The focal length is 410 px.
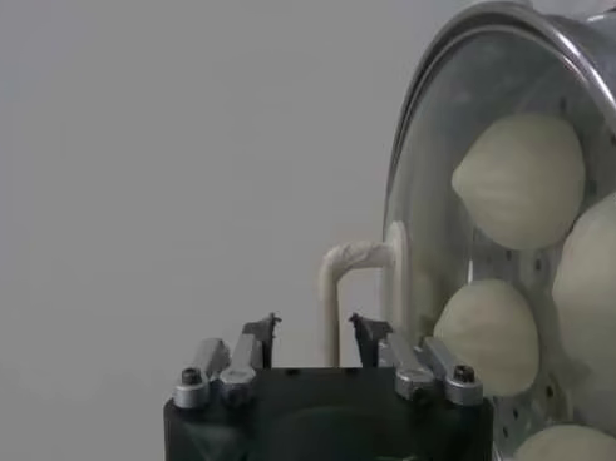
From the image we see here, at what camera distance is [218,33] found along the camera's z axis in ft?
1.664

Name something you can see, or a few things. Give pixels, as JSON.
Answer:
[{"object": "cover", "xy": [418, 271]}]

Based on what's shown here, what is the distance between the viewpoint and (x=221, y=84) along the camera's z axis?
1.665ft

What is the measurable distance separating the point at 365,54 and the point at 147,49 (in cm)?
27.1

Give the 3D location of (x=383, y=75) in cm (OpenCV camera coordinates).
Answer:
(9.4, -19.3, 51.9)

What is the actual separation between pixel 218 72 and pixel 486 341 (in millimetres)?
425

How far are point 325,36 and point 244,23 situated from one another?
10.3 centimetres

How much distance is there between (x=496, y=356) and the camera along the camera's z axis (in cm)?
25.6

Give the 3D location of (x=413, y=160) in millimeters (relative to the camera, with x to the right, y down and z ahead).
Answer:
(74, -49, 293)

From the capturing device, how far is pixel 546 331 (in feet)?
0.845

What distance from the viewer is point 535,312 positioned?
0.876 feet

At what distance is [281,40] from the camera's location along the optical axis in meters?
0.511

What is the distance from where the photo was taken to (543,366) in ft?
0.881

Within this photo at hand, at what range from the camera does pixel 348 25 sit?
0.517 meters
